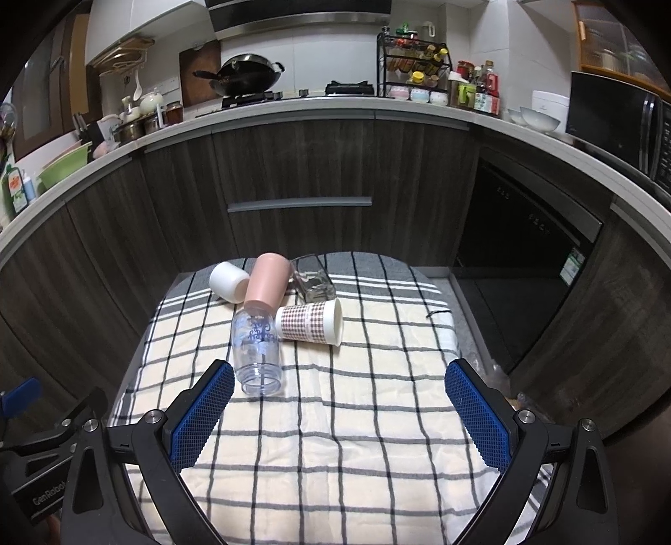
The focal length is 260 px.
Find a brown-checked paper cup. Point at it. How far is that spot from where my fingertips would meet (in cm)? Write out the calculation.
Where the fingertips would meet: pixel (342, 359), depth ≈ 12.9 cm
Brown-checked paper cup: pixel (310, 321), depth ≈ 37.0 cm
Ahead = object depth - fingertip depth = 37.0 - 12.9 = 24.1 cm
Right of the fingertips ≈ -4.4 cm
Down from the fingertips ≈ 1.2 cm
Straight-line distance = √(ahead² + right² + down²) = √(24.1² + (-4.4)² + 1.2²) = 24.5 cm
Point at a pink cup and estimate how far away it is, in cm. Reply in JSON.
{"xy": [268, 283], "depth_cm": 42.9}
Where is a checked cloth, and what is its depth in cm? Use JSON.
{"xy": [357, 419], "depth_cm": 31.3}
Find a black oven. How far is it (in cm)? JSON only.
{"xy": [524, 260], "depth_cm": 61.2}
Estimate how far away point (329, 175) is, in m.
0.894
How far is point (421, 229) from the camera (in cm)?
104.4
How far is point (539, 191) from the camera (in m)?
0.499
